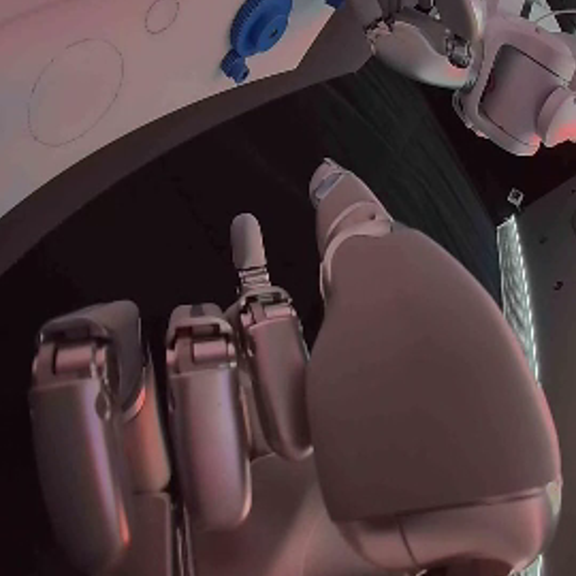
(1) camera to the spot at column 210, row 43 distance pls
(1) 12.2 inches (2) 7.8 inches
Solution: 2
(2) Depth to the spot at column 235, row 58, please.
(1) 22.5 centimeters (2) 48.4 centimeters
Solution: 1
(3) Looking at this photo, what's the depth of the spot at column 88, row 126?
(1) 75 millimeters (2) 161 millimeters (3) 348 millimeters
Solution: 2
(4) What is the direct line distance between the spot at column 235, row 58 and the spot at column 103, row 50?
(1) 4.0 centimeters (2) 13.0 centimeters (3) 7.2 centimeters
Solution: 2
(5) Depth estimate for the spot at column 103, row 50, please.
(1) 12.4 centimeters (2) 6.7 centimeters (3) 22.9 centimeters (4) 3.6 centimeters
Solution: 1
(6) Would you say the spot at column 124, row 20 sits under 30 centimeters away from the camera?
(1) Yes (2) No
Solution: 1
